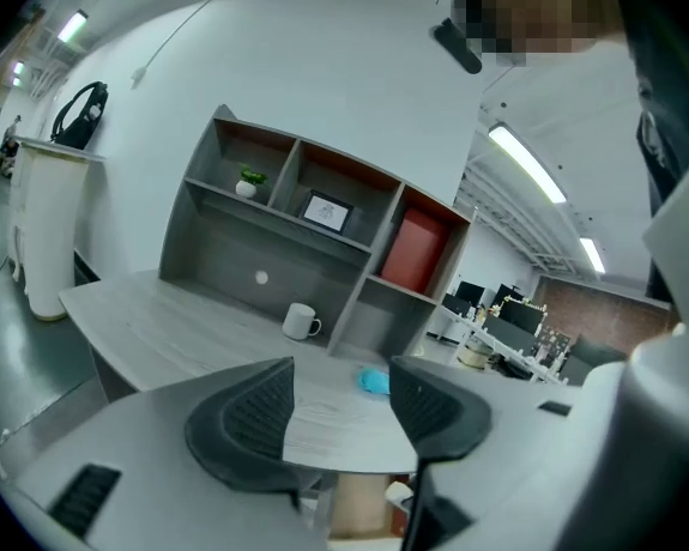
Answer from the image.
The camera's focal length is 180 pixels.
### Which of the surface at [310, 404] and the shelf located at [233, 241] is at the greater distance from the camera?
The shelf located at [233, 241]

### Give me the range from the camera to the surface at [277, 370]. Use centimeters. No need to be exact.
About 8 centimeters

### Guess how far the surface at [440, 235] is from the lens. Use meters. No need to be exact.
About 0.59 meters

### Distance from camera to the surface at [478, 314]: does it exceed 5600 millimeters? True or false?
False

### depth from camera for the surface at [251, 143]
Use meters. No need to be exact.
About 0.51 meters

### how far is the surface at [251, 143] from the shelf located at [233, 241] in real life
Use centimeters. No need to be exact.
About 36 centimeters

